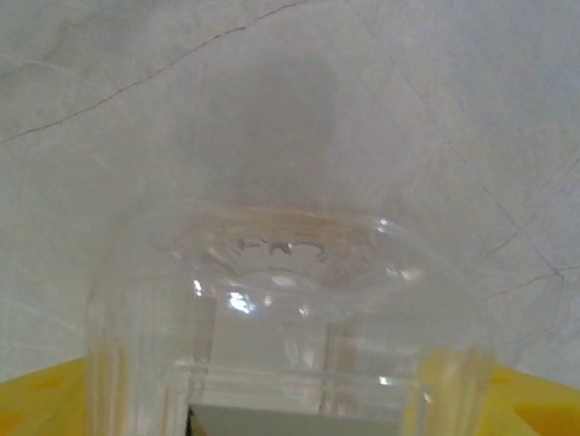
1. Estimate the camera's range to pixel (316, 258).
(1) 11.5 cm
(2) 18.2 cm
(1)
2. depth of pixel (159, 122)
(1) 6.6 cm
(2) 10.5 cm
(2)
3. Tell me the distance from the viewpoint to pixel (418, 280).
(1) 18.3 cm
(2) 11.7 cm
(2)
4. How far away from the viewer does pixel (304, 4) sit?
(1) 10.1 cm
(2) 5.2 cm
(1)
5. What's the camera's distance to pixel (455, 3)?
(1) 2.6 cm
(2) 10.3 cm
(3) 5.1 cm
(4) 20.5 cm
(2)
